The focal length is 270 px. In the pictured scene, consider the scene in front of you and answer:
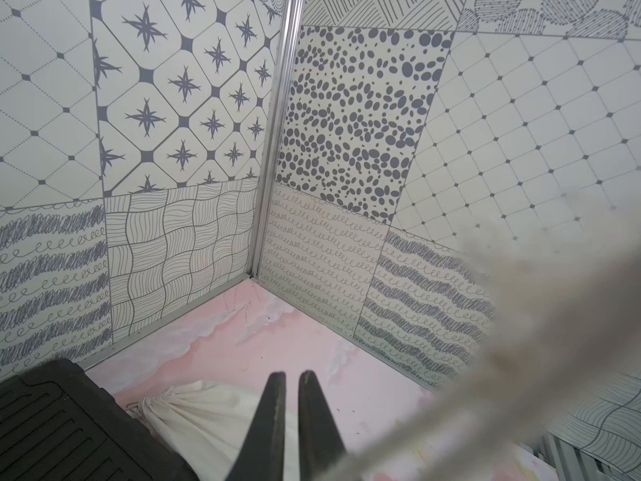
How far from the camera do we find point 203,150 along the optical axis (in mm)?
510

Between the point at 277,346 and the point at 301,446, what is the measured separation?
0.53 metres

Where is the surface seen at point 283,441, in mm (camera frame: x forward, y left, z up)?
(73, 10, -51)

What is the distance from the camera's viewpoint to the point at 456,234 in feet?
1.82

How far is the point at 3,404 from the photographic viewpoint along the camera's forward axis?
0.27 m

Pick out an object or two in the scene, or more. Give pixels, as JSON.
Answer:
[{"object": "blurred cord", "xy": [495, 333]}]

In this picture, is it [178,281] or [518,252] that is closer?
[518,252]

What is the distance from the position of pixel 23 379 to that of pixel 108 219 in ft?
0.71

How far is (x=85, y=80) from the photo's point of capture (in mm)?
307

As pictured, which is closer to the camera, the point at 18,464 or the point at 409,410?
the point at 18,464

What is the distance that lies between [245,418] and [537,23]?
667mm

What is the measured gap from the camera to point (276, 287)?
816 millimetres

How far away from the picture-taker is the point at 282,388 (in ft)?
0.28

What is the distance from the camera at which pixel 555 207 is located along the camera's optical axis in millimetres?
482

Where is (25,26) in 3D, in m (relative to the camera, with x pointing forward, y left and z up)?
(0.247, 0.311, 0.211)

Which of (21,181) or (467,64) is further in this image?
(467,64)

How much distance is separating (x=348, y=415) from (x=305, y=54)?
69.3cm

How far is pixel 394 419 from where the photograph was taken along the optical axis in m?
0.50
